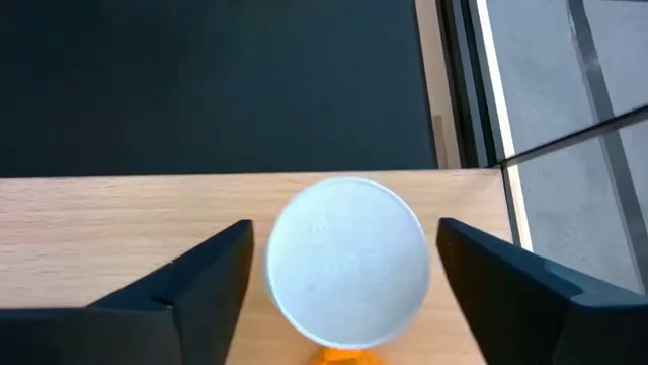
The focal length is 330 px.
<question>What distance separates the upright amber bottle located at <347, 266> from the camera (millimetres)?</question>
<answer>91</answer>
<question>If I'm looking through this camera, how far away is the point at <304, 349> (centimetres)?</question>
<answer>14.6</answer>
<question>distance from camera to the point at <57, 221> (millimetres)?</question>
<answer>146</answer>
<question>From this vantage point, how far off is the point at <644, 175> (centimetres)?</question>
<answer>107.8</answer>
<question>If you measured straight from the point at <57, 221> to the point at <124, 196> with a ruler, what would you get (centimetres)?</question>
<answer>2.9</answer>
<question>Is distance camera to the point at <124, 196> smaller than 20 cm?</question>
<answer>Yes</answer>
